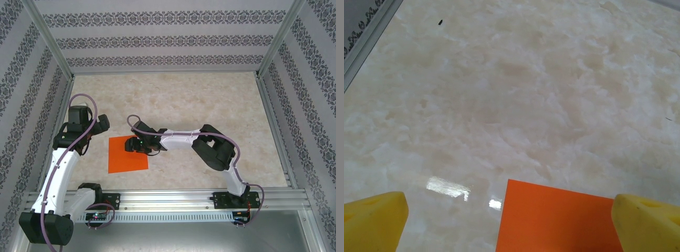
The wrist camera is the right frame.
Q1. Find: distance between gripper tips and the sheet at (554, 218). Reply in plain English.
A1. 21.4 cm.

